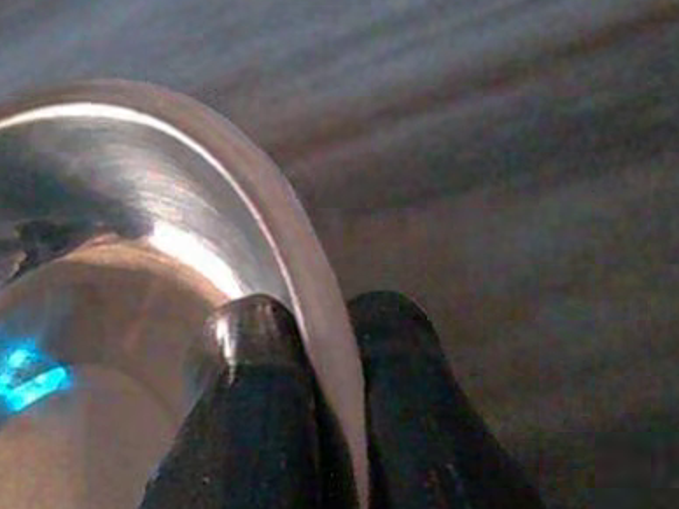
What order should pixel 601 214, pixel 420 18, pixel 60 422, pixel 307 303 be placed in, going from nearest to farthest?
1. pixel 307 303
2. pixel 601 214
3. pixel 60 422
4. pixel 420 18

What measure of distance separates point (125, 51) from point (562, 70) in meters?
0.140

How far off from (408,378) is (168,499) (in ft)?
0.091

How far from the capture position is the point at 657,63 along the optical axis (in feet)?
0.439

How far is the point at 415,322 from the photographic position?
92mm

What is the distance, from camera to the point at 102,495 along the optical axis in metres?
0.128

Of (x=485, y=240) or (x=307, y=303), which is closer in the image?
(x=307, y=303)

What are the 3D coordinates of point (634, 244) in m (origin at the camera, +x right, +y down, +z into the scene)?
(0.045, -0.001, 0.114)

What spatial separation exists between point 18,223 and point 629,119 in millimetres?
124

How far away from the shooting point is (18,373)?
15.3 centimetres

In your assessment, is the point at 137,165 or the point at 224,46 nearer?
the point at 137,165

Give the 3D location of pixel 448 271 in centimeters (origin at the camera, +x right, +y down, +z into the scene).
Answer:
(1.8, 0.3, 12.3)

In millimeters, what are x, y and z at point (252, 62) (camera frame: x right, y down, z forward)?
(-23, -50, 186)

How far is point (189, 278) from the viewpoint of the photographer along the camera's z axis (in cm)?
13.9

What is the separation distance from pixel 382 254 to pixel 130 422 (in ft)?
0.191

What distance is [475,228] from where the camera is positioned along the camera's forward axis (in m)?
0.127

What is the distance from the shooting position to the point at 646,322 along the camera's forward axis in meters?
0.105

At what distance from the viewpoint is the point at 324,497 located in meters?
0.071

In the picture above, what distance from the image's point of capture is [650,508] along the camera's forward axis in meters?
0.091

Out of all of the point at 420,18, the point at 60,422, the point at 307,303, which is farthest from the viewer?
the point at 420,18

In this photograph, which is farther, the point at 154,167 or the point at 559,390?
the point at 154,167

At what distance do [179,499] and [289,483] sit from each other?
0.033 ft

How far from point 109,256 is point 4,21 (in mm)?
189
